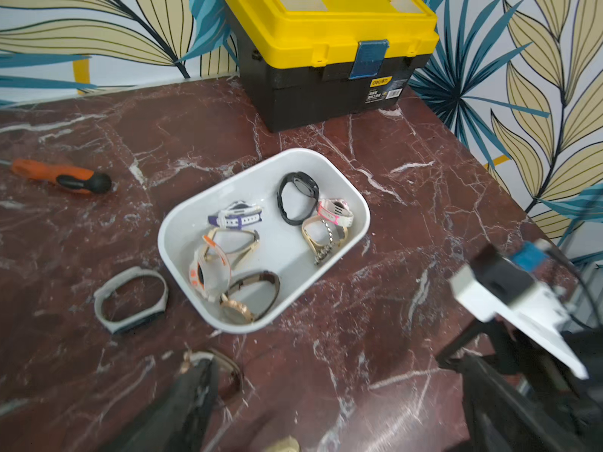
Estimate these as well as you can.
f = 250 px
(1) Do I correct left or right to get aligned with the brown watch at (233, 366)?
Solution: left
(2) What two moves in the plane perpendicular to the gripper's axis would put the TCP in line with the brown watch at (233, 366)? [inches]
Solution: left by 5 in, down by 7 in
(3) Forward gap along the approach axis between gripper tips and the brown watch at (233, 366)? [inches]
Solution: 5 in
